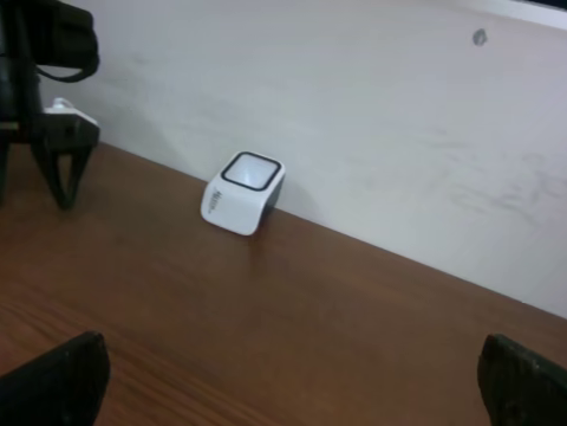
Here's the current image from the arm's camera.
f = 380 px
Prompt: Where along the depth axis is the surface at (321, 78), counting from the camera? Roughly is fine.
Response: ~59 cm

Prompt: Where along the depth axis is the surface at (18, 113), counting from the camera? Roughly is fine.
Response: ~39 cm

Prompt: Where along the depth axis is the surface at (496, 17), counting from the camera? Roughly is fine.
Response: ~49 cm

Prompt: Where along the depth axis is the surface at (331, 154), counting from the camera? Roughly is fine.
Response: ~62 cm

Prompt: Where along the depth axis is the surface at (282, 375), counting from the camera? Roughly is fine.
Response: ~34 cm

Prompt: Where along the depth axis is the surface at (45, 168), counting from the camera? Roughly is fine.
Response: ~39 cm

